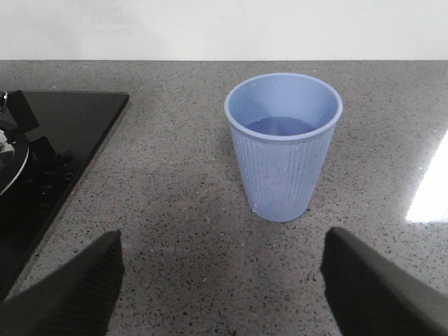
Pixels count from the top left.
Quick one: is the light-blue ribbed cup under 160 millimetres wide? Answer yes or no.
yes
Can you tell how far the light-blue ribbed cup is from the camera?
approx. 227 millimetres
Length of the light-blue ribbed cup (longest side)?
approx. 112 millimetres
